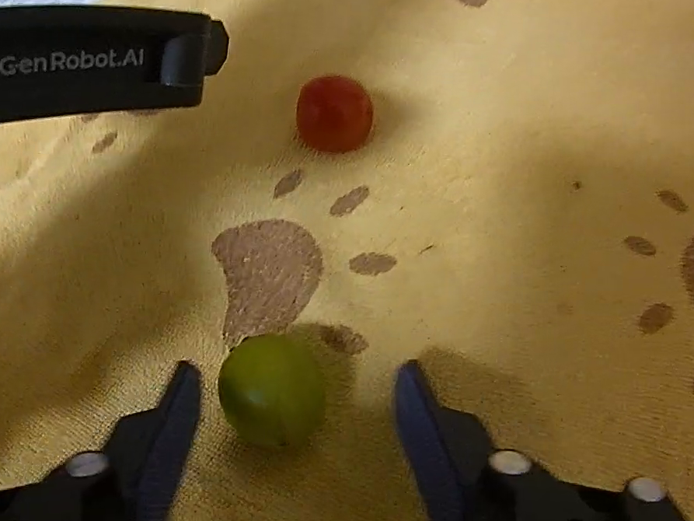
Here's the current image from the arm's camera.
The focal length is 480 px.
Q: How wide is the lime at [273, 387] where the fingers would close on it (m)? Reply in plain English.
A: Roughly 0.027 m.
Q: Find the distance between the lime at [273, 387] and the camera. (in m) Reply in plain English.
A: It's 0.112 m away.
